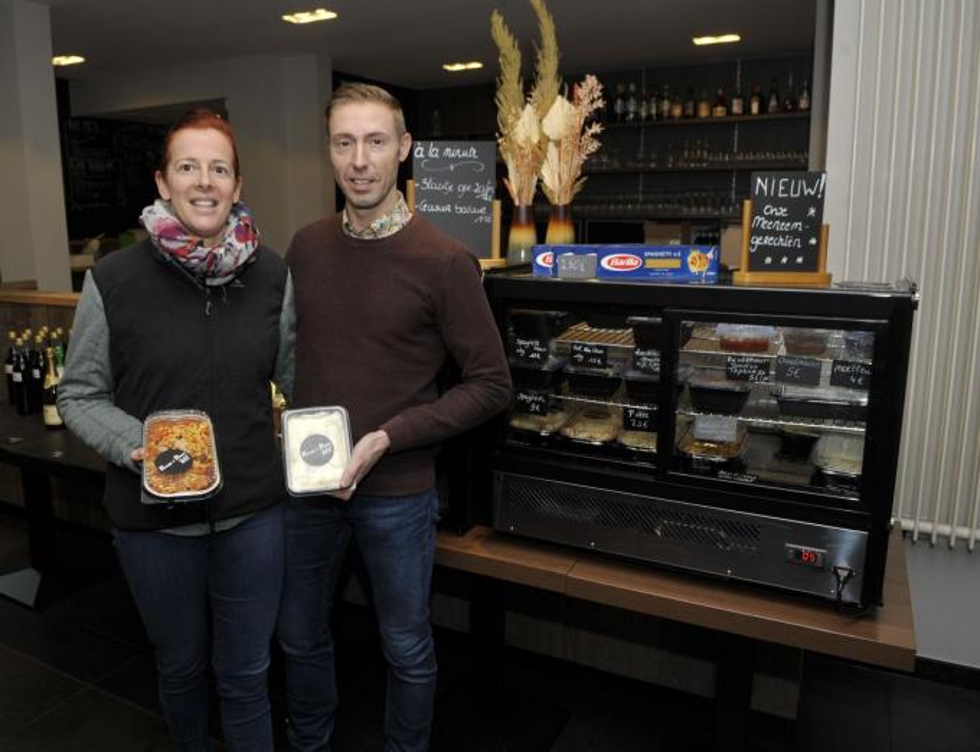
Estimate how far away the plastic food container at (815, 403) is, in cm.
182.5
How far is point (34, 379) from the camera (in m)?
3.473
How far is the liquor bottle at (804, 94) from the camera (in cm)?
631.2
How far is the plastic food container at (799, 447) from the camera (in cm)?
191.7
